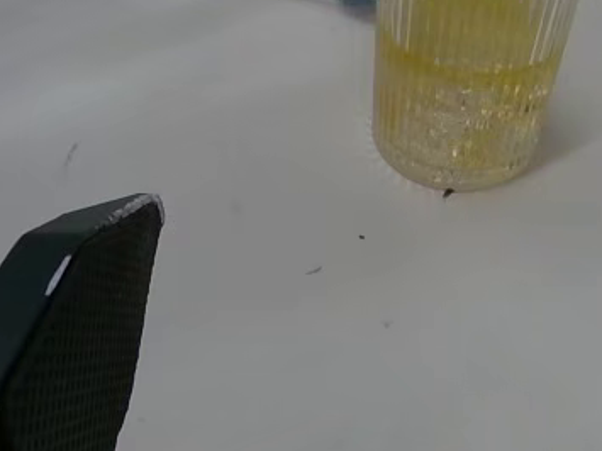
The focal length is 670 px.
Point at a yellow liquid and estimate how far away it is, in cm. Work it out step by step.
Location: (463, 80)
Endpoints: (375, 79), (549, 93)
Span in the image = sqrt((549 - 375)**2 + (93 - 79)**2) = 175 px
True span ~ 6.3 cm
Distance from the camera = focal length * true span / span in the image = 670 * 6.3 / 175 = 24.1 cm
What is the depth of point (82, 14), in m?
0.332
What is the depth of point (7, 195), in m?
0.257
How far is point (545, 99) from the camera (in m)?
0.245
